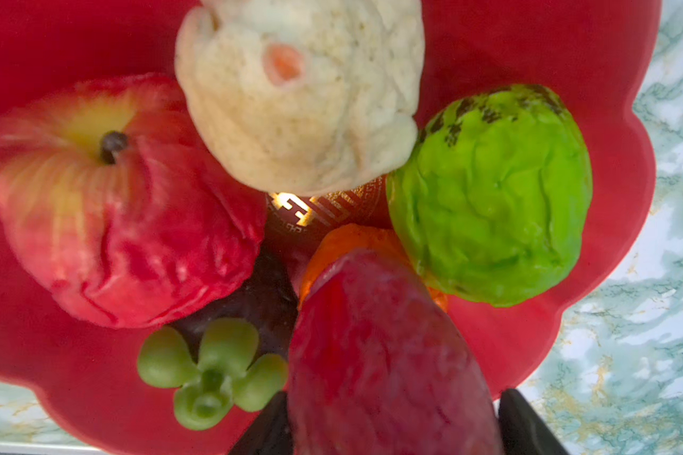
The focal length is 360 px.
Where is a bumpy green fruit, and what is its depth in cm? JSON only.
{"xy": [490, 199], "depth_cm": 10.3}
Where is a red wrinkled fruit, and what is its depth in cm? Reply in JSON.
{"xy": [114, 195], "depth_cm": 8.5}
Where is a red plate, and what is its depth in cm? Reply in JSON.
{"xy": [21, 7], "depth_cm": 9.4}
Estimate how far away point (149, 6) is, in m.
0.11
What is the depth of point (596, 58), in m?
0.12
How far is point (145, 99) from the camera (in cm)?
10.0
